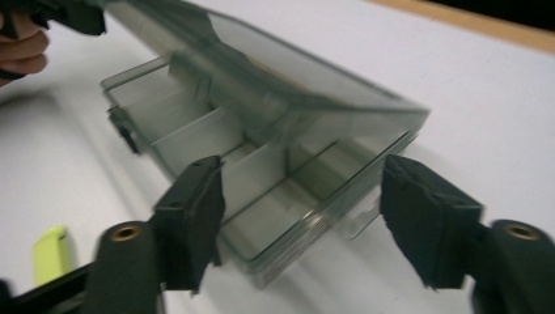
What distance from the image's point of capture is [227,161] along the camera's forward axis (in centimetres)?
21.1

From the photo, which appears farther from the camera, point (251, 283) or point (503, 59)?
point (503, 59)

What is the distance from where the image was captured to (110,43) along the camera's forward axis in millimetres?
360

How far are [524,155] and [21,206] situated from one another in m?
0.355

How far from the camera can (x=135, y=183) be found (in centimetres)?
20.4

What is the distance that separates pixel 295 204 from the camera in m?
0.183

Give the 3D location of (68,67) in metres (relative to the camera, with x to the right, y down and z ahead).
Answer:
(-0.240, -0.103, 0.326)

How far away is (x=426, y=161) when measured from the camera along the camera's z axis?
7.98 inches

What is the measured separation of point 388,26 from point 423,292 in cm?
30.8

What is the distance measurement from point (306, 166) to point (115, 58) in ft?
0.916

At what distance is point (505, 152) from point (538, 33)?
0.257 m

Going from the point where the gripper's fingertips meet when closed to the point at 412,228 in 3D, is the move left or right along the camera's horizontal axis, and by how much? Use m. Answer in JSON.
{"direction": "right", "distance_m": 0.029}

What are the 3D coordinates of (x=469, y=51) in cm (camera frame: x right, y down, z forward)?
(20.1, -11.0, 29.5)

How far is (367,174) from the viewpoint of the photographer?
148 millimetres

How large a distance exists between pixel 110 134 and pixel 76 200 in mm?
68

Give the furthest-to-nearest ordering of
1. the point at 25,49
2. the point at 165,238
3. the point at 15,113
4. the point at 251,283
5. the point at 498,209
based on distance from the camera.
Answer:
the point at 15,113 > the point at 25,49 > the point at 498,209 > the point at 251,283 > the point at 165,238

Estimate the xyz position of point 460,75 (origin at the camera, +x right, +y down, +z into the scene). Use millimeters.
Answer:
(174, -78, 268)

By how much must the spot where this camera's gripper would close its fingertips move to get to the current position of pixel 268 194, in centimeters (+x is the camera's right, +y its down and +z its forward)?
(-1.4, 1.8, 7.6)

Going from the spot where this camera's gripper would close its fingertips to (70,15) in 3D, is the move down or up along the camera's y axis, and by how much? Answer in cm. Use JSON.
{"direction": "up", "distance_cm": 9.8}

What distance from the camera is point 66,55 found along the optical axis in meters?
0.345

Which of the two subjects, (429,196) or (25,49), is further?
(25,49)

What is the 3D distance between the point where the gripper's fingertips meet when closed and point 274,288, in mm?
75

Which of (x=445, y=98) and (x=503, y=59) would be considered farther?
(x=503, y=59)

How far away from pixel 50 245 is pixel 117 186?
5.3 centimetres

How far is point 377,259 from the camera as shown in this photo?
0.158 m

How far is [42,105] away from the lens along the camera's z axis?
27.8 centimetres

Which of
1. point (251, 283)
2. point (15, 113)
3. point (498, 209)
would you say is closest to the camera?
point (251, 283)
